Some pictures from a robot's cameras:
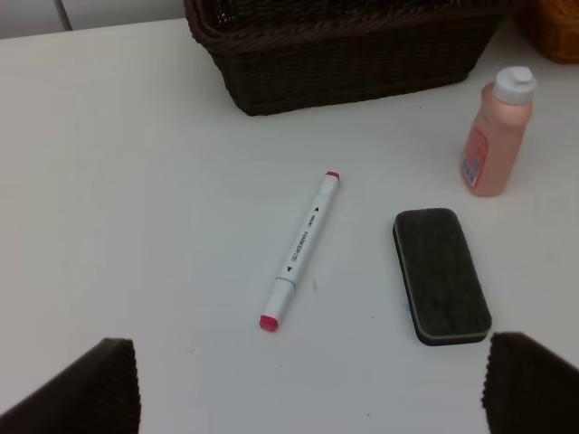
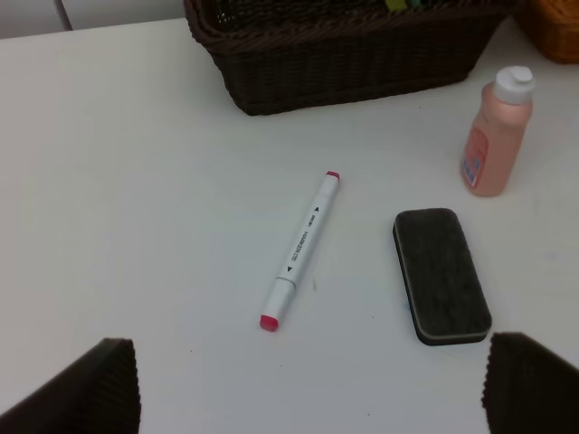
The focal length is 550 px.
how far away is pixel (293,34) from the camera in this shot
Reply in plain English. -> The depth is 459mm.
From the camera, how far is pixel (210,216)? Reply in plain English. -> Around 483mm.
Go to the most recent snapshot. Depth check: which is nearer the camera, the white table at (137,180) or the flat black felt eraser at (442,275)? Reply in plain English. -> Looks like the flat black felt eraser.
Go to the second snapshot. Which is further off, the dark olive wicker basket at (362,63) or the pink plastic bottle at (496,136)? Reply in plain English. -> Looks like the dark olive wicker basket.
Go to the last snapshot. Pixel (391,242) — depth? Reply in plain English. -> I'd say 463mm.
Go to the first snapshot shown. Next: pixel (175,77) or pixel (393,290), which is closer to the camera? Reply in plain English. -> It looks like pixel (393,290) is nearer.
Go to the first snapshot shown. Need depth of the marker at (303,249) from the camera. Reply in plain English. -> It's roughly 450mm from the lens.
